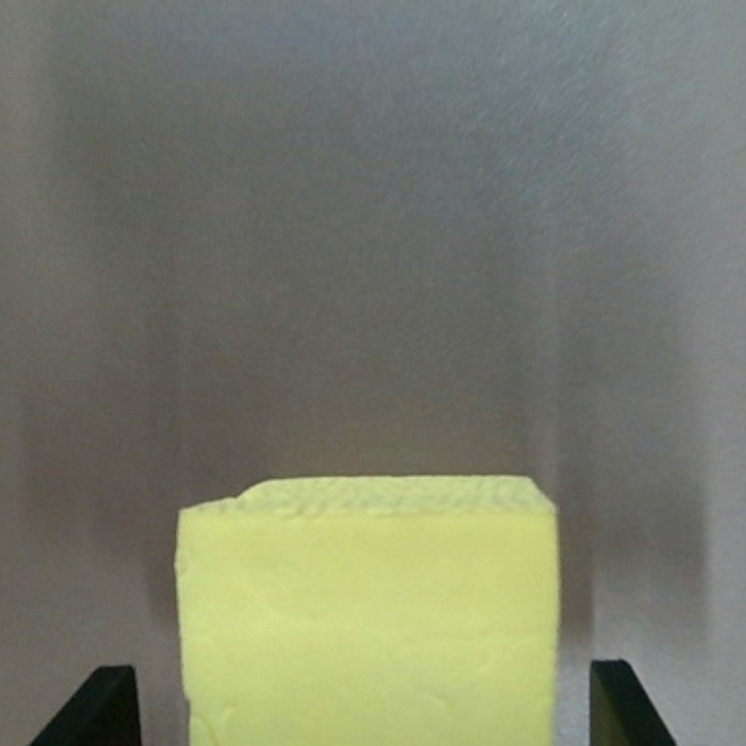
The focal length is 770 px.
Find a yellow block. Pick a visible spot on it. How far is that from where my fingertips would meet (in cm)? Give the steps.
Where the fingertips would meet: pixel (365, 671), depth: about 16.4 cm
Yellow block: pixel (369, 618), depth: about 11.4 cm
Forward = object depth - fingertip depth = 11.4 - 16.4 = -5.0 cm
Right of the fingertips: about 0.4 cm
Down from the fingertips: about -2.6 cm
Straight-line distance = sqrt(forward^2 + right^2 + down^2) = sqrt((-5.0)^2 + 0.4^2 + (-2.6)^2) = 5.6 cm
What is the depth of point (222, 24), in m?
0.181
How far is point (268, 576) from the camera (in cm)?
11.5
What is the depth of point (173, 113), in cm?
18.2
